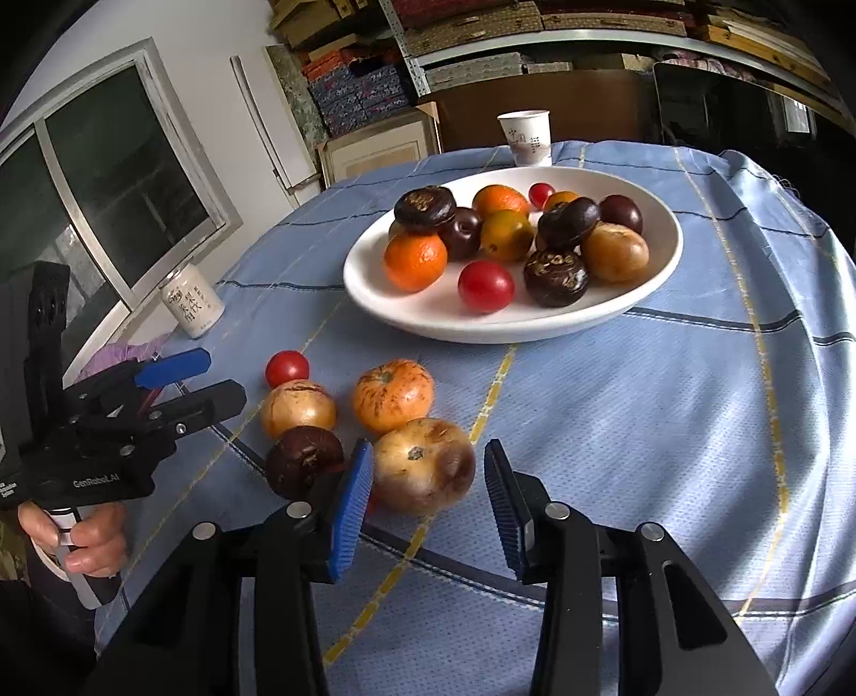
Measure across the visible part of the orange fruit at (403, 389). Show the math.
Real size: about 4.1 cm
Edge pixels: (353, 412), (432, 377)
Size in pixels = sqrt((432 - 353)^2 + (412 - 377)^2) = 86 px
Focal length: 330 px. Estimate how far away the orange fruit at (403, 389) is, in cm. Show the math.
Distance from the camera = focal length * real size / size in pixels = 330 * 4.1 / 86 = 15.7 cm
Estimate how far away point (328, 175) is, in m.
1.39
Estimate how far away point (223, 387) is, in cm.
13.6
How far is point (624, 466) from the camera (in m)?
0.12
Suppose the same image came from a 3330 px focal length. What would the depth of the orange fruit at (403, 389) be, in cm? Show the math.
Distance from the camera = focal length * real size / size in pixels = 3330 * 4.1 / 86 = 158.8 cm
